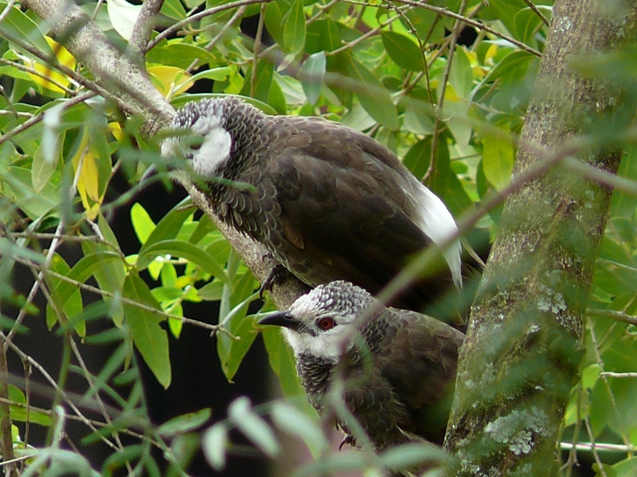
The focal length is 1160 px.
Which is closer: the green leaf @ (x=147, y=328), the point at (x=619, y=32)? Answer in a sentence.
That's the point at (x=619, y=32).

Report the depth value at the bird @ (x=316, y=197). Answer in a sentence.
I'd estimate 55.4 cm.

depth from camera for the point at (x=237, y=115)
Tell me briefly.
Approximately 56.5 cm.

